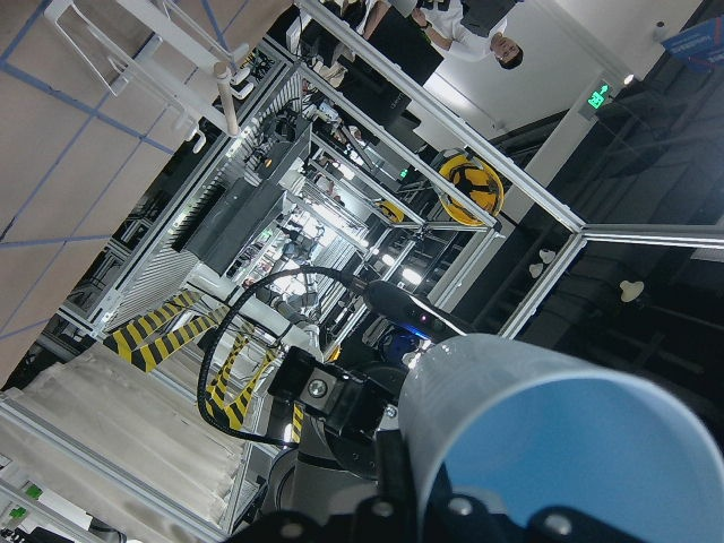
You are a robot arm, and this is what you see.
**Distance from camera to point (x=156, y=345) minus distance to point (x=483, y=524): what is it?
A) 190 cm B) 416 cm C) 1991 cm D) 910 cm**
A

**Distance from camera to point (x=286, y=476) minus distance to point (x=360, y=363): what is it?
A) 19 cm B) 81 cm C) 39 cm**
A

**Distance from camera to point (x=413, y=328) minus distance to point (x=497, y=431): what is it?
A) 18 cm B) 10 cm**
A

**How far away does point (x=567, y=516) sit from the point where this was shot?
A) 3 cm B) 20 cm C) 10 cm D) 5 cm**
C

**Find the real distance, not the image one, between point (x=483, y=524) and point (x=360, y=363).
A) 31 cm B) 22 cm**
B

